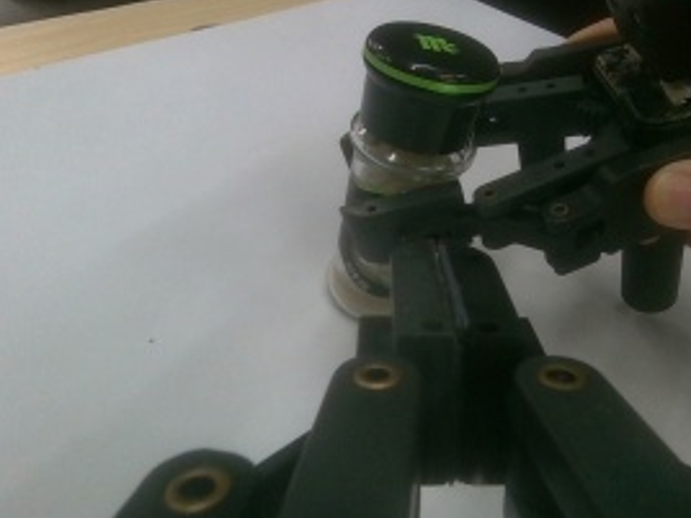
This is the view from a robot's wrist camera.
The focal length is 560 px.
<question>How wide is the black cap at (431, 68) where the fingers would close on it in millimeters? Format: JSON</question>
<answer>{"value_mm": 35}</answer>
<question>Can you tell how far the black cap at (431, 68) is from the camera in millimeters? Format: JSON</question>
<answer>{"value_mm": 155}</answer>
